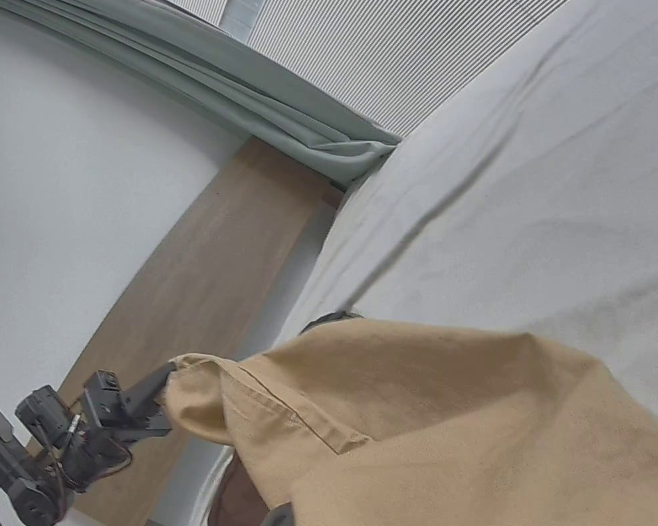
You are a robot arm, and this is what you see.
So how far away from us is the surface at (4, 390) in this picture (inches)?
Roughly 27.0in.
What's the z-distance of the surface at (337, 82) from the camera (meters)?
Estimated at 1.250m.
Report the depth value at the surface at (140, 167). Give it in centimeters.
Its depth is about 119.3cm.
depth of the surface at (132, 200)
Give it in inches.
Roughly 44.3in from the viewpoint.
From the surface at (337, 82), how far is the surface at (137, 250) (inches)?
roughly 36.9in
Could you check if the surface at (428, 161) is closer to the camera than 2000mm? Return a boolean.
True
